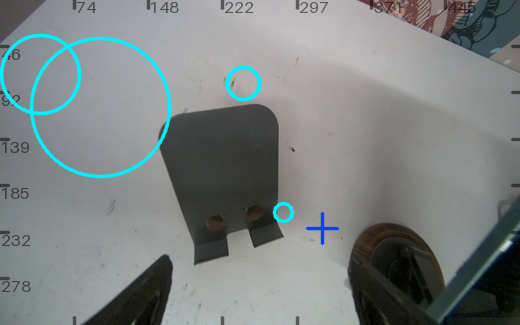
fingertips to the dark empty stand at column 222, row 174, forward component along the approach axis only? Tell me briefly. Something like 39 mm.
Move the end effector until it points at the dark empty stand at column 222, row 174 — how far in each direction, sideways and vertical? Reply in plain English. 22 mm to the left and 27 mm up to line up with the dark empty stand at column 222, row 174.
